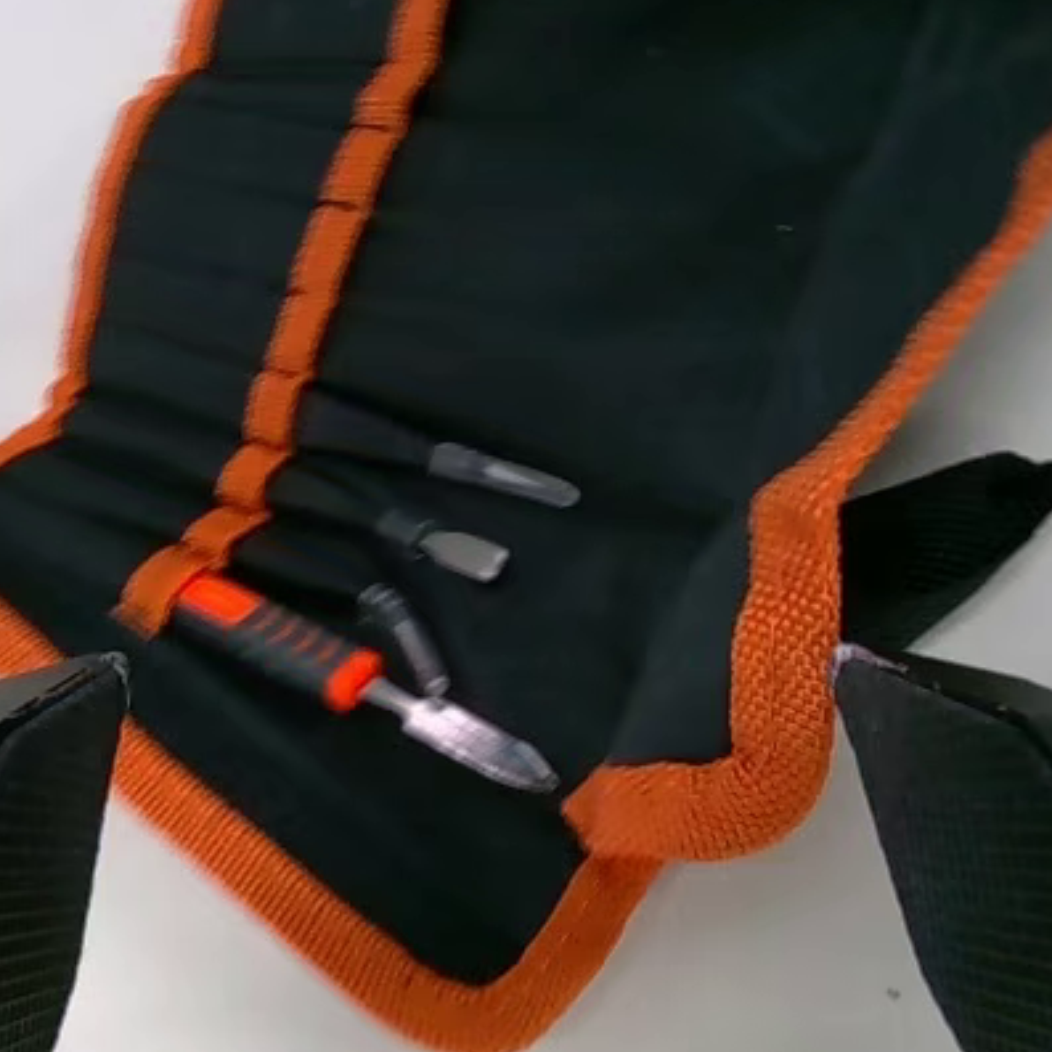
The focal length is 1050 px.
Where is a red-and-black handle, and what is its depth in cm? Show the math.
Pixel: (295, 650)
Endpoints: (262, 669), (290, 612)
Size in pixels = sqrt((290 - 262)^2 + (669 - 612)^2) = 64 px
Physical size ≈ 1.1 cm
Distance from the camera = focal length * physical size / size in pixels = 1050 * 1.1 / 64 = 18.0 cm
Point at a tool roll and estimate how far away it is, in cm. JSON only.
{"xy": [478, 239], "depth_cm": 19.2}
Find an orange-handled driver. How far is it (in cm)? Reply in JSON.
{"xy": [237, 621], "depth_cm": 18.8}
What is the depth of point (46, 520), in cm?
21.9
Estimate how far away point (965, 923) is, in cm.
8.0
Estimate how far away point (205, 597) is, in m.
0.193
